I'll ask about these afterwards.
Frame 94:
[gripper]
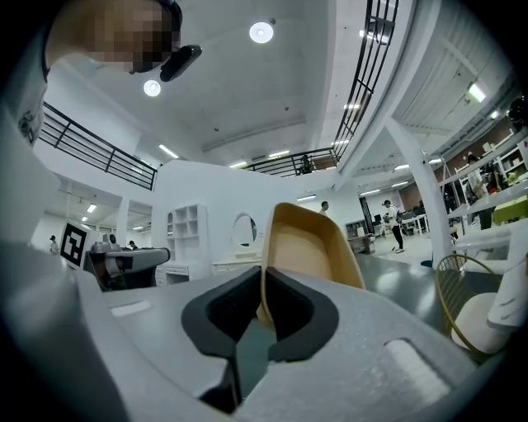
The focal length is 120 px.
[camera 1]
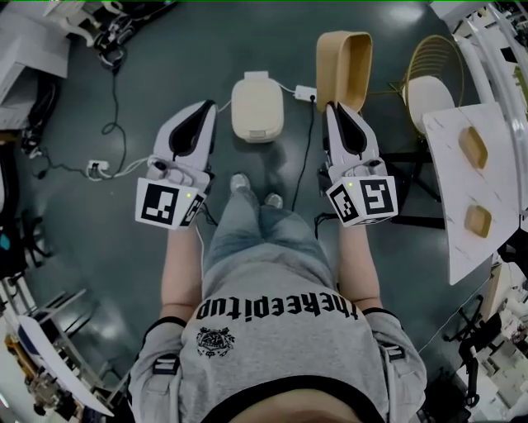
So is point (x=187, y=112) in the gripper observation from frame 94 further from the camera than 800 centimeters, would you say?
No
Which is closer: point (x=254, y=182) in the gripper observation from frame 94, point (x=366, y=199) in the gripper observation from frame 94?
point (x=254, y=182) in the gripper observation from frame 94
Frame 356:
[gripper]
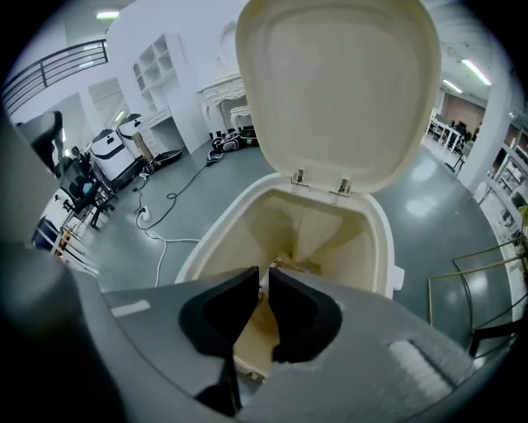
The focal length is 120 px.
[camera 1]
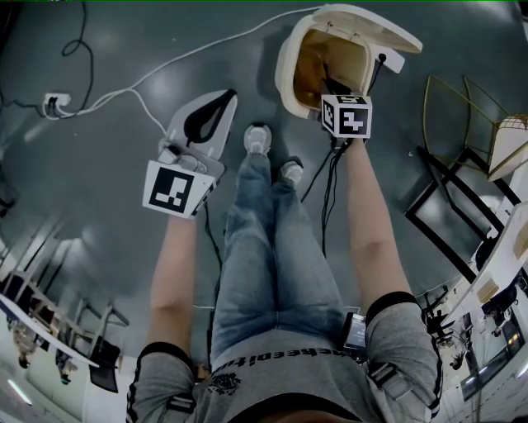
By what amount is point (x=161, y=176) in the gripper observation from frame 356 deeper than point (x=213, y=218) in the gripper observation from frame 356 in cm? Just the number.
58
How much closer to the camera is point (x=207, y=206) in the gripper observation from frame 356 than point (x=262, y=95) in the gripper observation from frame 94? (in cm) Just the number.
292
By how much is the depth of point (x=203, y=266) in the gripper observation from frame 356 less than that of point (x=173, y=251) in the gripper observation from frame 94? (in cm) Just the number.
210
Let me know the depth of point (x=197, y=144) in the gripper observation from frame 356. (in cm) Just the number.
170
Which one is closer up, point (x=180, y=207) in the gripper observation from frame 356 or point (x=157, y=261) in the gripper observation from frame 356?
point (x=157, y=261) in the gripper observation from frame 356
